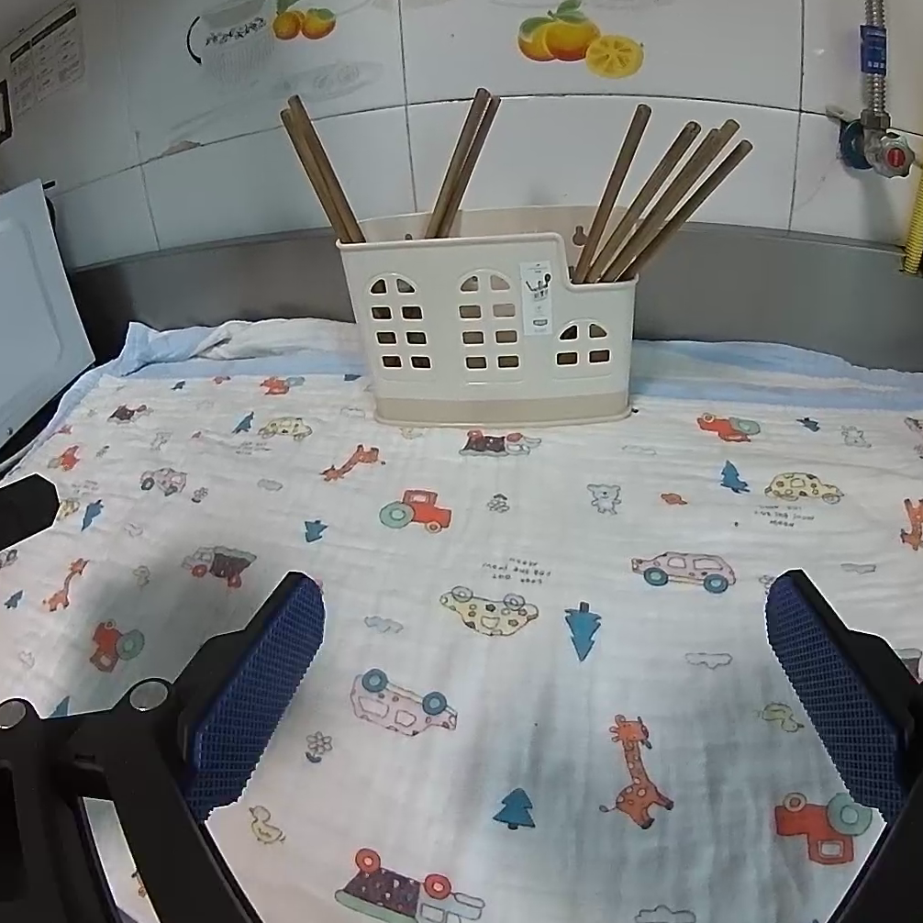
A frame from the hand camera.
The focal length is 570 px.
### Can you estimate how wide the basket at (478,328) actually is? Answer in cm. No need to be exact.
I'd say 19 cm.

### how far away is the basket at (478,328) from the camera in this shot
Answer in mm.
That's 366 mm.

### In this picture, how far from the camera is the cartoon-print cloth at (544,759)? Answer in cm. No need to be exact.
Depth: 21 cm.

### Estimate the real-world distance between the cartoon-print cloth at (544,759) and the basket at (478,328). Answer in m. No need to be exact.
My estimate is 0.26 m.

